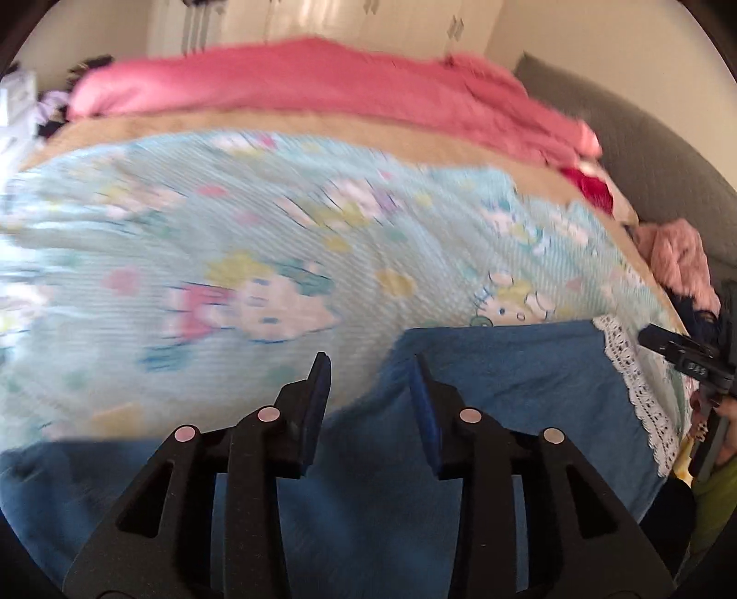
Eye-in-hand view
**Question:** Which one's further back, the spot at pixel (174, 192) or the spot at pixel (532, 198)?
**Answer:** The spot at pixel (532, 198).

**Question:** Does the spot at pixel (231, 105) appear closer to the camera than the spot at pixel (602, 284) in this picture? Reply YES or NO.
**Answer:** NO.

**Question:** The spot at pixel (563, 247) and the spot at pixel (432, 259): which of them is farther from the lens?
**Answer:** The spot at pixel (563, 247).

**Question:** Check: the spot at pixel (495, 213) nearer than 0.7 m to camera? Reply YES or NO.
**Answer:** YES.

